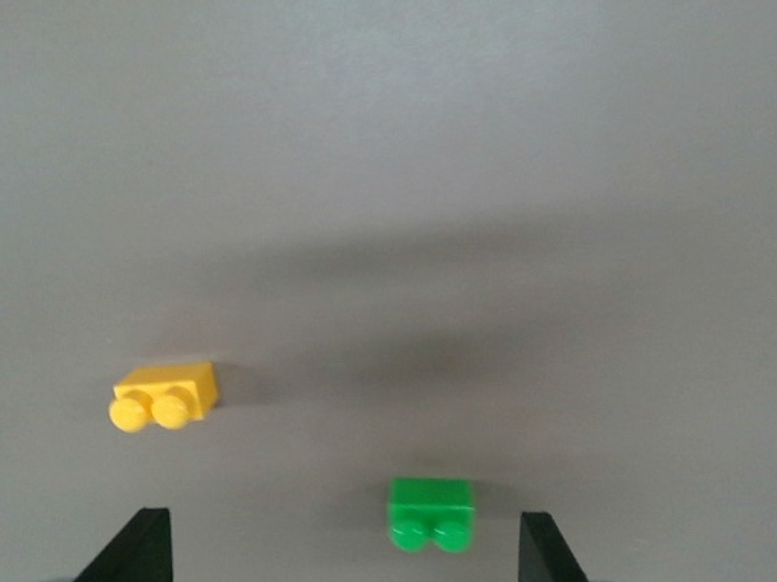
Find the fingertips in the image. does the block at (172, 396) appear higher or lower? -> higher
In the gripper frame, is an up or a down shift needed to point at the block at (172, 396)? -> down
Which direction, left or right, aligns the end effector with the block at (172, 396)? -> left
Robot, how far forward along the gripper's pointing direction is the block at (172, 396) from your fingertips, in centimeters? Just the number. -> 24.7
